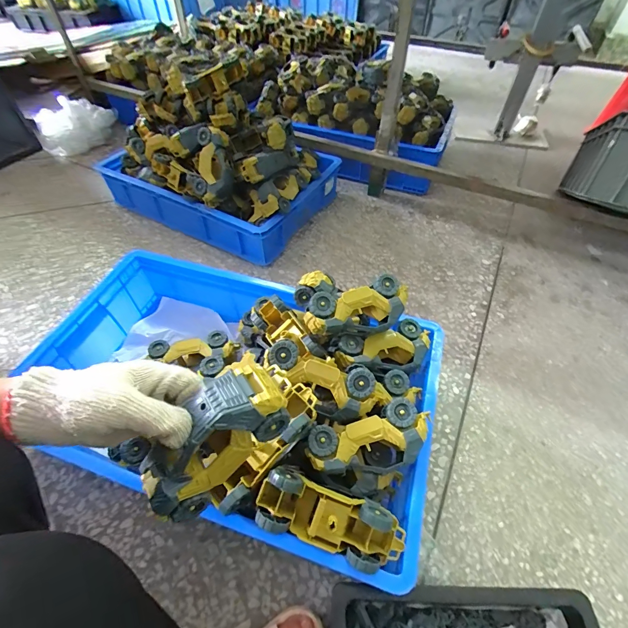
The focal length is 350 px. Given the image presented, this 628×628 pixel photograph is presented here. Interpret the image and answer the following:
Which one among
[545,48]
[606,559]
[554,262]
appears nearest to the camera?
[606,559]

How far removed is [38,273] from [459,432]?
105.4 centimetres

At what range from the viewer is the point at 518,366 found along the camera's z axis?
69.9 cm

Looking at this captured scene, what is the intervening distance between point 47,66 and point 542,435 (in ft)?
6.20

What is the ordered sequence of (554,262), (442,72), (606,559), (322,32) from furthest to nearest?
(442,72) → (322,32) → (554,262) → (606,559)

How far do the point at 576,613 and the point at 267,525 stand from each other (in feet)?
1.24

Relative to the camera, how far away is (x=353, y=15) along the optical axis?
6.927 feet

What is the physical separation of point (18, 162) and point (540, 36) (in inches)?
72.59

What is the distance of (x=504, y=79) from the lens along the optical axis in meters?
1.66

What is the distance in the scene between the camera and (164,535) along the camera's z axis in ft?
1.70

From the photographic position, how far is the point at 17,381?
0.892 ft

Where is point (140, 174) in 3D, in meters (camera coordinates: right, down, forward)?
(-0.486, -0.393, 0.972)

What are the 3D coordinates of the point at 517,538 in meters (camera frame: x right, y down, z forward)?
(0.309, 0.339, 0.524)

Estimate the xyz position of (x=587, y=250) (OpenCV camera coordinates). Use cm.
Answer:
(72.7, -17.0, 92.2)

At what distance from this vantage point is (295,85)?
3.582 ft

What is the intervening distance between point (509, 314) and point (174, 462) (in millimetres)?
745

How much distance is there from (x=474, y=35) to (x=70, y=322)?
7.756 feet

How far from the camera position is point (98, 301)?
647mm

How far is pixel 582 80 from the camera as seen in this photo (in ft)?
4.75

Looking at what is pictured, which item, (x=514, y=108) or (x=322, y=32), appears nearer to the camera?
(x=514, y=108)

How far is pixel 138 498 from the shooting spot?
55.5 centimetres

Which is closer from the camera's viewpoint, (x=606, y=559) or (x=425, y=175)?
(x=606, y=559)
